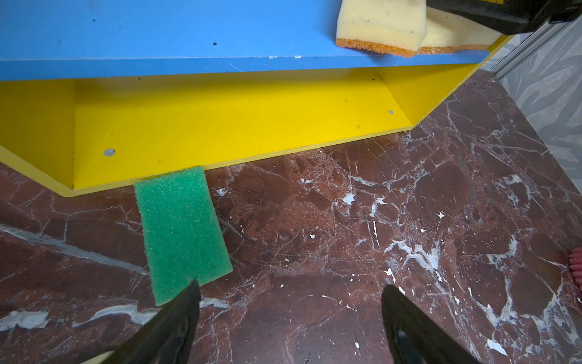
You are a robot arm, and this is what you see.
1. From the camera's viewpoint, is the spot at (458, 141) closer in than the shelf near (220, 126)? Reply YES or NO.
NO
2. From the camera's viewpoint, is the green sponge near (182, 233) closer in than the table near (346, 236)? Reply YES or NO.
YES
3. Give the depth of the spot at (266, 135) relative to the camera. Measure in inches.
Somewhere near 11.4 in.
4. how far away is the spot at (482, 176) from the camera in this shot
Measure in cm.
Maybe 38.5 cm.
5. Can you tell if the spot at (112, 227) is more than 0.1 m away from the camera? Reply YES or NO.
YES
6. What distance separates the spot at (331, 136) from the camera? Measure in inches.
The camera is 12.5 in from the spot at (331, 136).
